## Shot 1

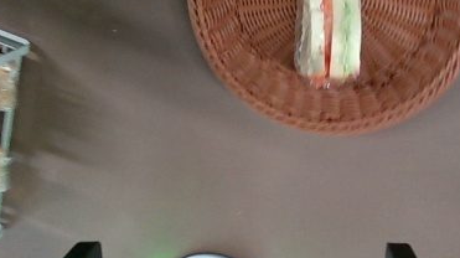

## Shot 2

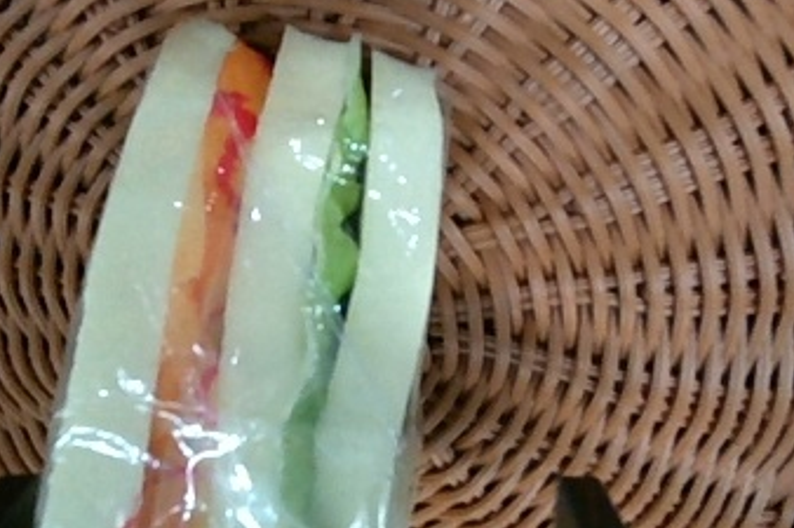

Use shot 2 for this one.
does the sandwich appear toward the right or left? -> left
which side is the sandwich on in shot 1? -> right
